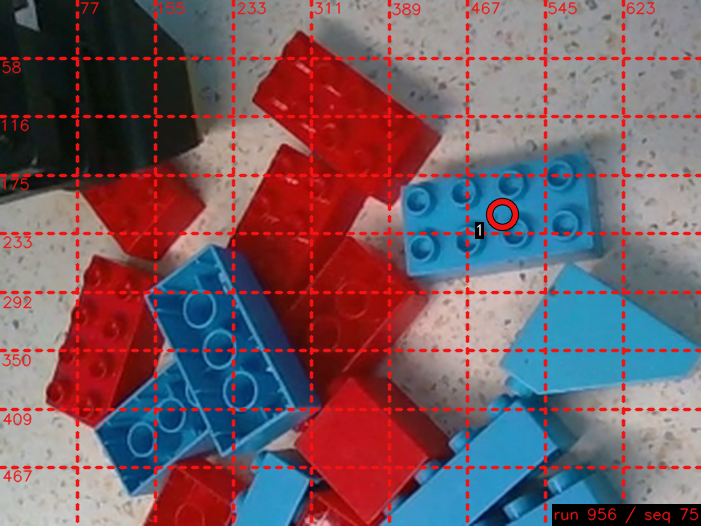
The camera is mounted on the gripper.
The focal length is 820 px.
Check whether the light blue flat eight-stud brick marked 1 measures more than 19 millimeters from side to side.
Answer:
Yes
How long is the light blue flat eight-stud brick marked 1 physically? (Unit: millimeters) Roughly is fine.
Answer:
64
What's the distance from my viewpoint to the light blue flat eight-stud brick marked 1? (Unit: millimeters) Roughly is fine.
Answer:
267
